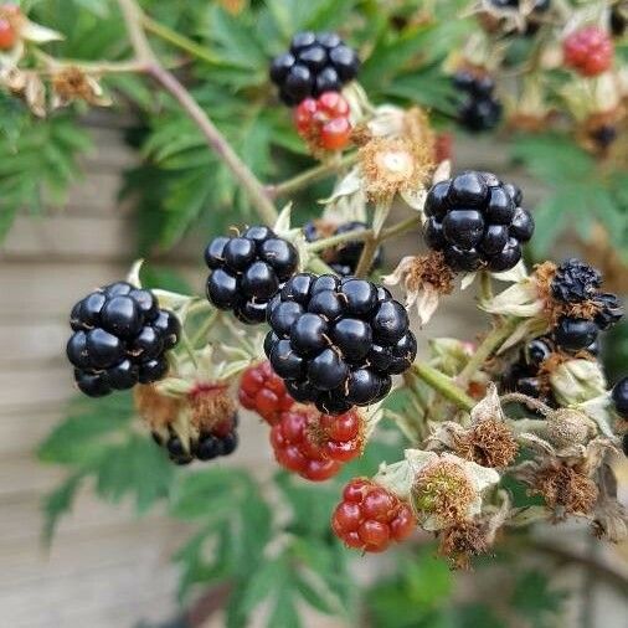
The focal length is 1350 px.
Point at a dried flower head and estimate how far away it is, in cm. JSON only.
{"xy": [447, 488], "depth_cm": 21.0}
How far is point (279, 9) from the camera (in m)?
0.32
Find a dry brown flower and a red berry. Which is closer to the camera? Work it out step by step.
Dry brown flower: at (394, 166), depth ≈ 24.1 cm
Red berry: at (371, 516), depth ≈ 21.8 cm
Compare the depths: 21.8 < 24.1
Closer: red berry
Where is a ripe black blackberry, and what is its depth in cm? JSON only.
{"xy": [338, 340], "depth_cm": 20.2}
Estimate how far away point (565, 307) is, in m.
0.22
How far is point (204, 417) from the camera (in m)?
0.25
